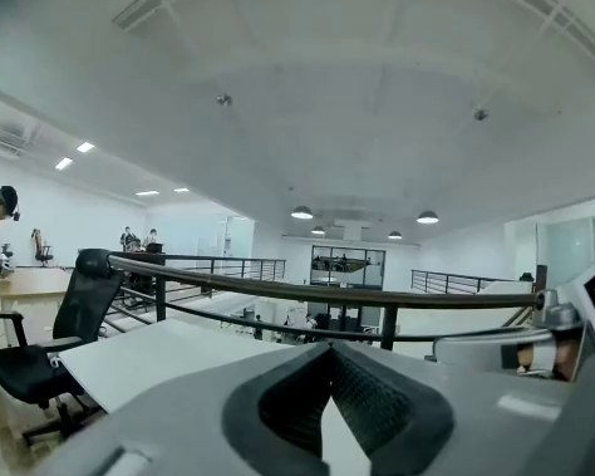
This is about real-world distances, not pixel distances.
pixel (290,127)–pixel (373,240) distance: 5.53 metres
distance between pixel (387,121) and pixel (323,172): 2.15 metres
distant one of pixel (387,121), pixel (373,240): Pixel (373,240)
foreground pick, pixel (326,78) vs pixel (401,162): Pixel (326,78)
pixel (323,172) depth (from camera): 4.79 metres
depth at pixel (202,334): 0.81 metres
pixel (290,127) camera range: 3.43 metres
point-to-point distance pixel (326,78)–pixel (401,162): 2.52 metres
